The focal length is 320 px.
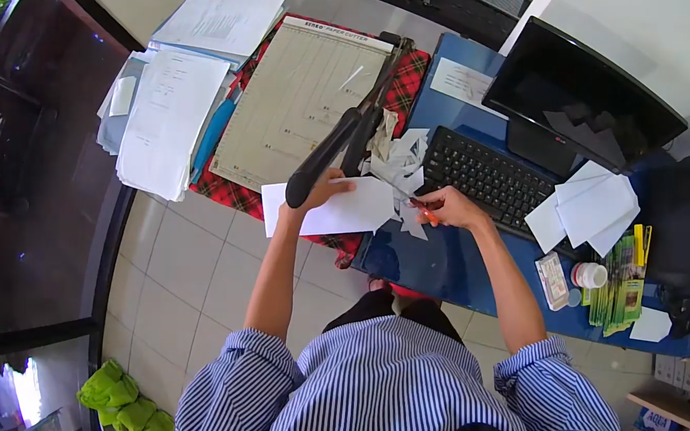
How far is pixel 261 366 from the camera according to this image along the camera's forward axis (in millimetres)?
340

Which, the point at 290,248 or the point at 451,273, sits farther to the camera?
the point at 451,273

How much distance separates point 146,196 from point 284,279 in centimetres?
138.3

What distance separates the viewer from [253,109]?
637 mm

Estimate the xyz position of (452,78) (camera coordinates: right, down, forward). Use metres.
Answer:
(0.240, -0.310, 0.646)

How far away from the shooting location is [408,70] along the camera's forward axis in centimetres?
66.5

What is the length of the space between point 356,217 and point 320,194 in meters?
0.09

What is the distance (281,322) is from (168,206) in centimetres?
132.5

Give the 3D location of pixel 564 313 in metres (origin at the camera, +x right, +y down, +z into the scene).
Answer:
(0.495, 0.246, 0.583)

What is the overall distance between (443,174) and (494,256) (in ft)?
0.71

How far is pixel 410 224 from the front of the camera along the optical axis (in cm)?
61.5

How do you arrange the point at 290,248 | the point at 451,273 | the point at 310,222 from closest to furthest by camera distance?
the point at 290,248 → the point at 310,222 → the point at 451,273

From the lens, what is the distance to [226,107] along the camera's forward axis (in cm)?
65.5

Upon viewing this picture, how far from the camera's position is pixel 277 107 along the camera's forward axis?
0.63m

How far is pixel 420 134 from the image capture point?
0.64 meters

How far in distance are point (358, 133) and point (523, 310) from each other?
0.43 metres

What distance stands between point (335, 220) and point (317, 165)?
30.5 cm

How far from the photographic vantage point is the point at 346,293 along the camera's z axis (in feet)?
4.83

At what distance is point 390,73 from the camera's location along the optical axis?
0.60 m

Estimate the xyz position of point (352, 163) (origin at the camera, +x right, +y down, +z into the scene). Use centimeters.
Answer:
(1.3, -10.1, 61.0)

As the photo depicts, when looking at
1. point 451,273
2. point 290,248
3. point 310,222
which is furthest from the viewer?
point 451,273
